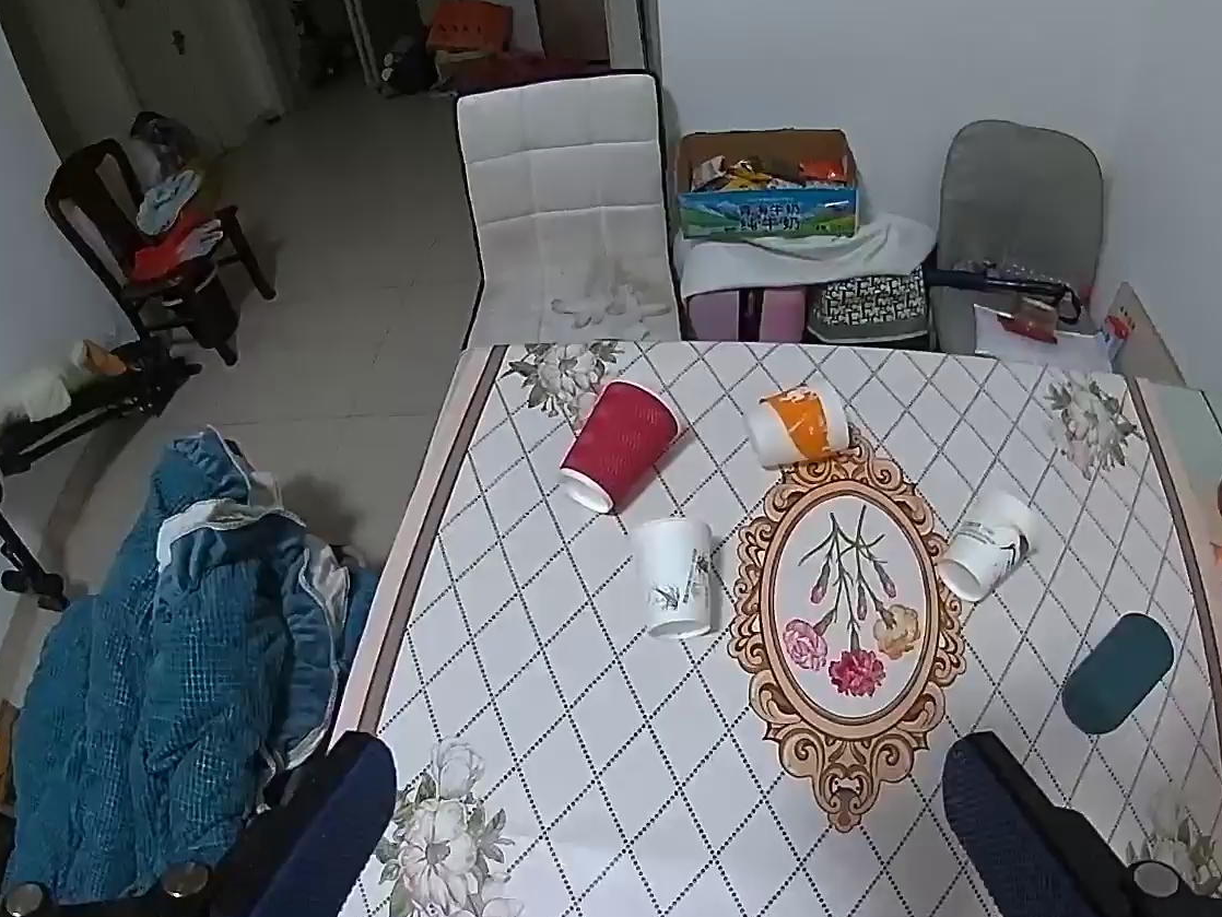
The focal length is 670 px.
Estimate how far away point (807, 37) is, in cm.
100.0
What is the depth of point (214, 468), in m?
0.994
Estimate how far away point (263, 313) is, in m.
2.090
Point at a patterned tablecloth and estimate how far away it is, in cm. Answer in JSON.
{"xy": [618, 779], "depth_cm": 51.7}
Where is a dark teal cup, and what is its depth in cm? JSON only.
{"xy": [1118, 674], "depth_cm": 47.0}
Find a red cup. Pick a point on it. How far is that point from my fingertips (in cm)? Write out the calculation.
Where the fingertips would meet: at (663, 715), depth ≈ 13.1 cm
Red cup: at (620, 445), depth ≈ 62.1 cm
Ahead = object depth - fingertip depth = 62.1 - 13.1 = 49.0 cm
Right of the fingertips ≈ -4.1 cm
Down from the fingertips ≈ -12.4 cm
Straight-line distance = sqrt(ahead^2 + right^2 + down^2) = sqrt(49.0^2 + (-4.1)^2 + (-12.4)^2) = 50.7 cm
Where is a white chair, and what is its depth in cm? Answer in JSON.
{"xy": [566, 201], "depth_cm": 120.8}
